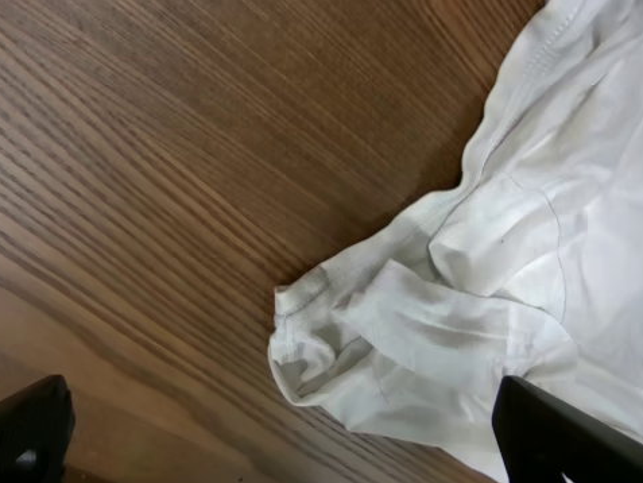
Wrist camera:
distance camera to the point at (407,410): 0.297 m
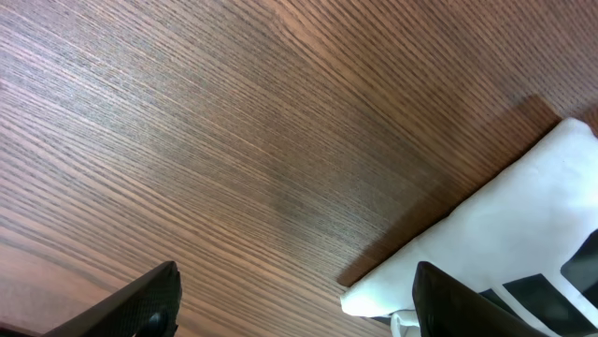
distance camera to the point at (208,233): 0.212 m
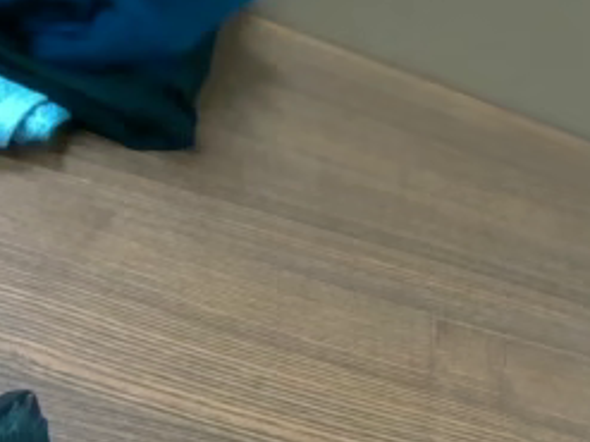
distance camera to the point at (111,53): 0.400 m
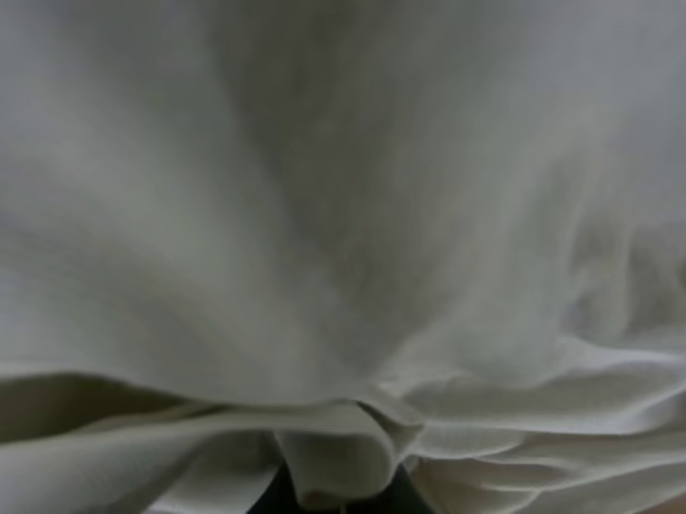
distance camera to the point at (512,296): 0.090 m
